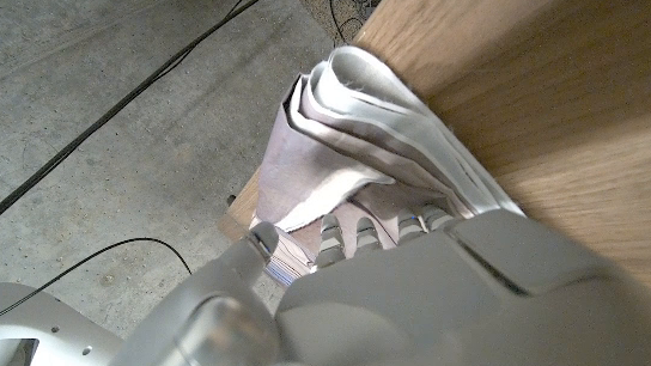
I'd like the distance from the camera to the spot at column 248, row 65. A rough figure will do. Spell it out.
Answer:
one hundred three centimetres
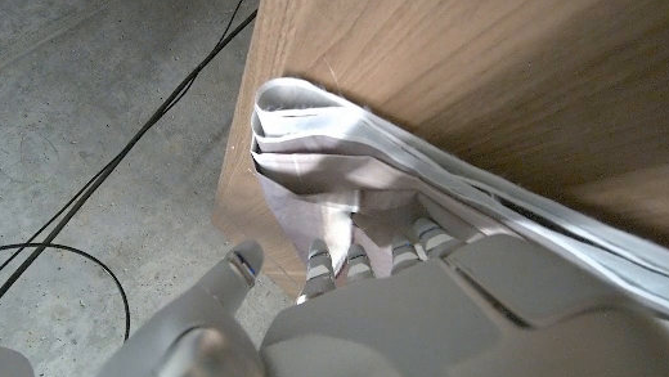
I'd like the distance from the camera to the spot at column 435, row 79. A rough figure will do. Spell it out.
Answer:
thirteen centimetres
